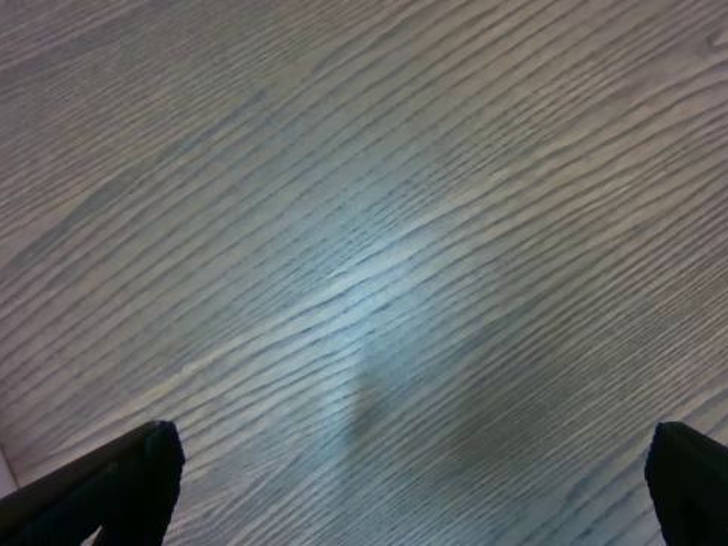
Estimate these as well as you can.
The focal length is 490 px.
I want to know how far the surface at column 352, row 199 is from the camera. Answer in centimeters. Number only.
29

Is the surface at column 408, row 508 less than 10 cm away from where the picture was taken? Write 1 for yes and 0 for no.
0

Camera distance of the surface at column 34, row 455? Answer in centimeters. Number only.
28

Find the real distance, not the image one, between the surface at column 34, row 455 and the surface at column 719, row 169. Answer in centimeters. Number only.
42

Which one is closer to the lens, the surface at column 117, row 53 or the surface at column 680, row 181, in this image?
surface at column 680, row 181

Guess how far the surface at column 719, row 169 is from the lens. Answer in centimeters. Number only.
27

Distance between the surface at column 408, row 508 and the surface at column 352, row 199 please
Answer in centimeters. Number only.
17

